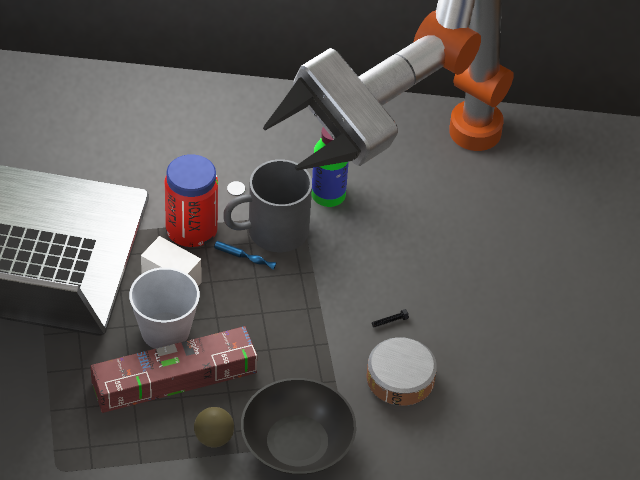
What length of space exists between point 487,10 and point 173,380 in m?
0.611

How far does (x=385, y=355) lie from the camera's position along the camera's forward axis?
2.382 m

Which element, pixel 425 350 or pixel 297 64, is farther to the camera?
pixel 297 64

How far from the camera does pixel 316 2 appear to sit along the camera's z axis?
2.738 meters

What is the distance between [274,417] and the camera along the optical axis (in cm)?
234.8

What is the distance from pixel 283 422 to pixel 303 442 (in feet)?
0.123

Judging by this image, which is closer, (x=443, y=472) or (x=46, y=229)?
(x=443, y=472)

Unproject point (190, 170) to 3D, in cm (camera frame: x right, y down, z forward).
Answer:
(-16.5, -8.8, 245.6)

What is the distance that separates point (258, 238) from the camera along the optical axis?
2.519 metres

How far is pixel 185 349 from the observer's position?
237.0 centimetres

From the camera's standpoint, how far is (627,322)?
8.125 ft

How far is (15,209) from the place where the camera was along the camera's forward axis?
2535 millimetres

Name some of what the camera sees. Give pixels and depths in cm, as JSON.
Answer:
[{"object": "bowl", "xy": [298, 426], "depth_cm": 234.5}, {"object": "box", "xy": [173, 369], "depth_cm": 235.0}]

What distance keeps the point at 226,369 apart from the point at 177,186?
24.6 cm

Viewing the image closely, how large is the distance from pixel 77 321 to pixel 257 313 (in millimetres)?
236

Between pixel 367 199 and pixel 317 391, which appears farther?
pixel 367 199

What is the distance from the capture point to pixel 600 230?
2.574 m

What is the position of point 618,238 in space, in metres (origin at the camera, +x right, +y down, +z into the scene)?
(0.397, -0.002, 2.567)
